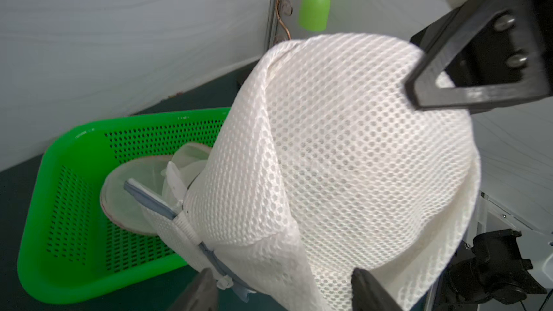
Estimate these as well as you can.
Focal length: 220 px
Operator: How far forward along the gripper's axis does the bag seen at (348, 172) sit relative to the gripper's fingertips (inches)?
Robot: 1.1 inches.
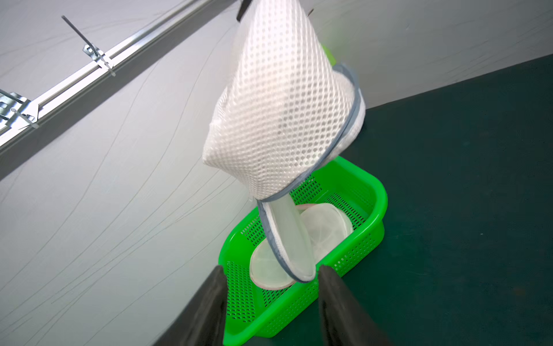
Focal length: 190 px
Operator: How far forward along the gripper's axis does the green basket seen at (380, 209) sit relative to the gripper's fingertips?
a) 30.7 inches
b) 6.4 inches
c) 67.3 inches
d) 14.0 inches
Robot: b)
